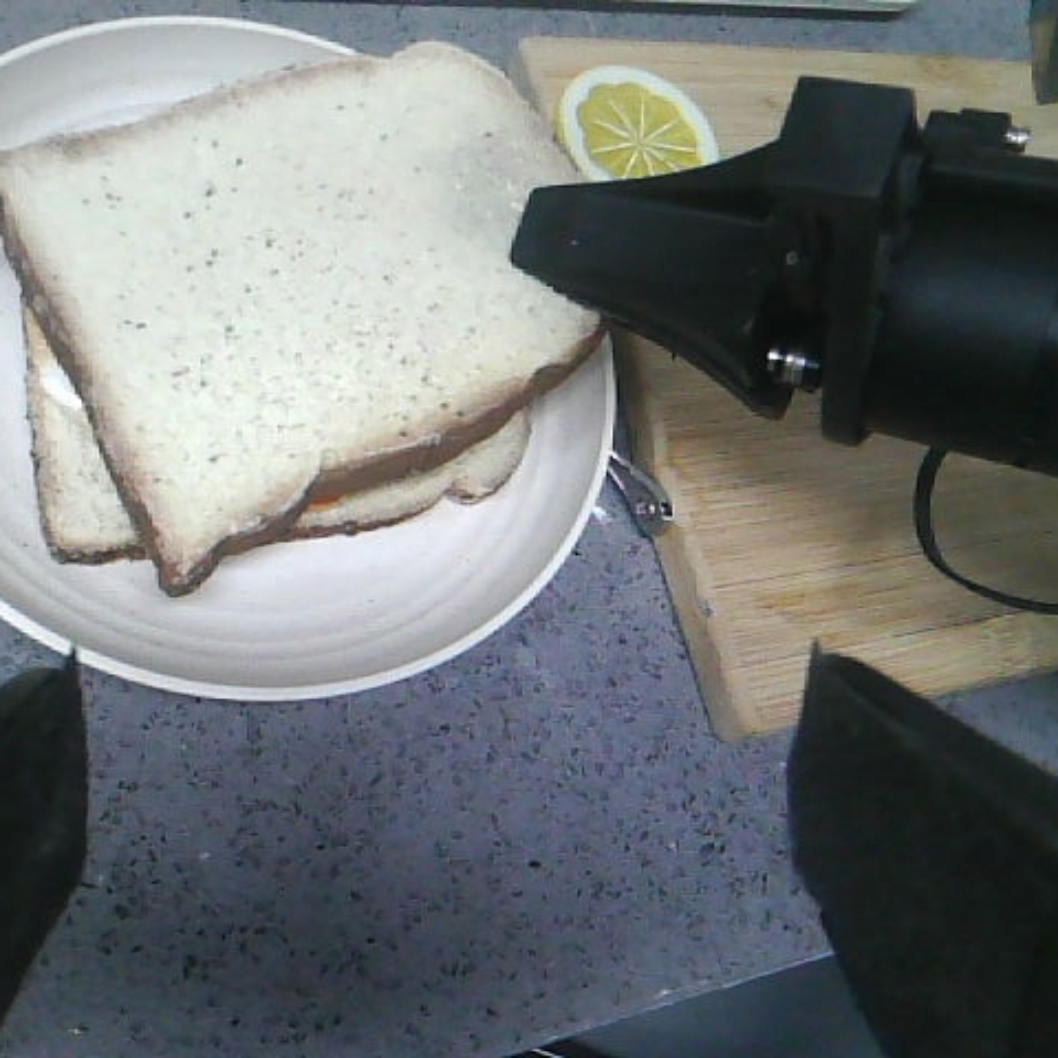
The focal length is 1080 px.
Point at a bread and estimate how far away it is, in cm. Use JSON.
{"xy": [289, 318], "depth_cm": 25.0}
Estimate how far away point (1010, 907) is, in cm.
7.4
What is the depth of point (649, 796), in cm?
28.7
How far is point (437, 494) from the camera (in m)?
0.285
